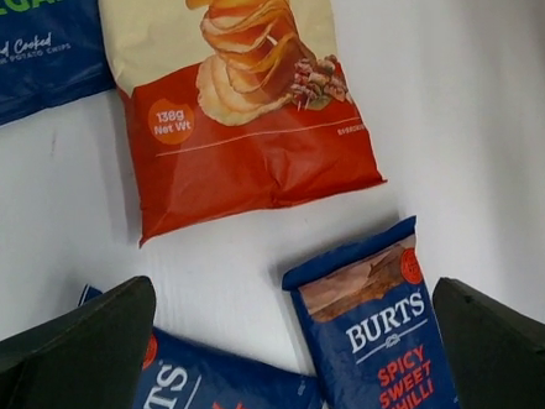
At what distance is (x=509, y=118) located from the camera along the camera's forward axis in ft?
1.663

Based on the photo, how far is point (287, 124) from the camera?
1.044 feet

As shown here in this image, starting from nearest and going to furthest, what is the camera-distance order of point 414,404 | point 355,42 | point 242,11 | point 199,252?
point 242,11 < point 199,252 < point 414,404 < point 355,42

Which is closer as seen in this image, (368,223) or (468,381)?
(468,381)

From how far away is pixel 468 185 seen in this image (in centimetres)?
46.6

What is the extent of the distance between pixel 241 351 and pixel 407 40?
313 millimetres

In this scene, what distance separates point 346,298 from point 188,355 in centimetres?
12.6

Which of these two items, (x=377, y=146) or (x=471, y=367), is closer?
(x=471, y=367)

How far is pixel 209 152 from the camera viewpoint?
0.295 m

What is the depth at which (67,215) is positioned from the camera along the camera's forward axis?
0.967ft

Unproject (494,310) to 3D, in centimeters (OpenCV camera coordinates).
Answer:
(5.3, 2.5, 11.0)

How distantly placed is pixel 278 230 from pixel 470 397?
25.1cm

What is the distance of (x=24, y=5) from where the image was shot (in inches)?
10.93

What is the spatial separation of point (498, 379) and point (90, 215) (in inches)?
10.20

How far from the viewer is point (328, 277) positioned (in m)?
0.358

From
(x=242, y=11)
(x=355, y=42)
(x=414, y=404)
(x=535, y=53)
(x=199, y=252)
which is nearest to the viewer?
(x=242, y=11)

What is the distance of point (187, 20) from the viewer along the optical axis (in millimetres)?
289

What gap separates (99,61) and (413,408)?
34.2cm

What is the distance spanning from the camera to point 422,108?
44.4cm

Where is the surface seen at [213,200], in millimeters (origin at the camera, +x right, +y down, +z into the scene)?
(-37, -2, 308)

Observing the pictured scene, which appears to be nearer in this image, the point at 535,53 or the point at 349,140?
the point at 349,140

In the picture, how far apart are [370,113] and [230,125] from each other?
0.161m

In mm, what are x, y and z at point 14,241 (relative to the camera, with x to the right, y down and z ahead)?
(-146, 21, 281)
